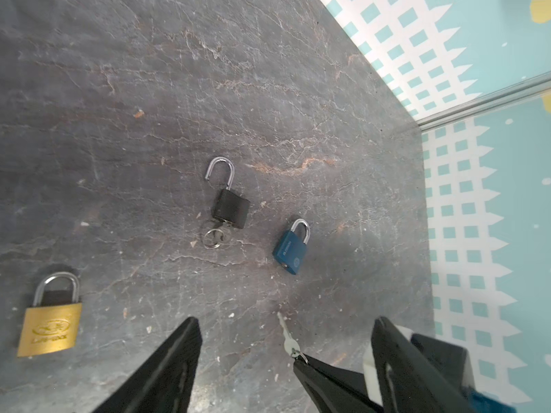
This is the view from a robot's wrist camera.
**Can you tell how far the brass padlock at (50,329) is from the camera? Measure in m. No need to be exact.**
About 0.15 meters.

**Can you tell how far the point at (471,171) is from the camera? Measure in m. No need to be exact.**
About 0.62 meters.

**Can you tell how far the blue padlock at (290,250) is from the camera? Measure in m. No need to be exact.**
About 0.27 meters.

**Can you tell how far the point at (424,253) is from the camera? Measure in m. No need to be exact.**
About 0.60 meters.

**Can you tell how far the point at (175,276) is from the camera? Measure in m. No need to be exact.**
About 0.20 meters.

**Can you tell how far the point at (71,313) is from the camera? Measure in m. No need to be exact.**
About 0.15 meters.

